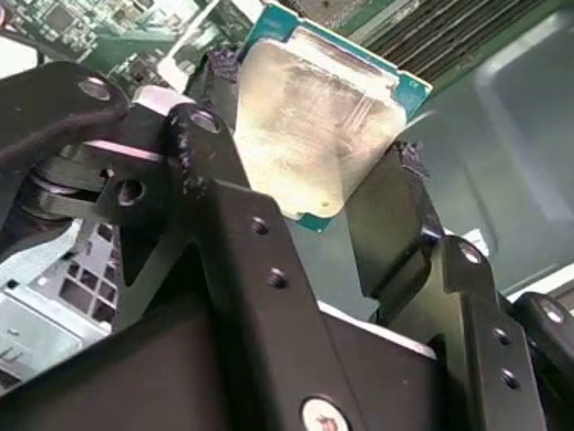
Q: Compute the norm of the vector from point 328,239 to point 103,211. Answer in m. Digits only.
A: 0.220
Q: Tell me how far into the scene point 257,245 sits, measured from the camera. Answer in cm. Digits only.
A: 8.3
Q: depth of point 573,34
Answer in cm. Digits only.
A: 28.5
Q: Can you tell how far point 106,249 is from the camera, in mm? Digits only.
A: 361
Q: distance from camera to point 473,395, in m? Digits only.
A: 0.082
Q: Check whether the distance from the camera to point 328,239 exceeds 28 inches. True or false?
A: false
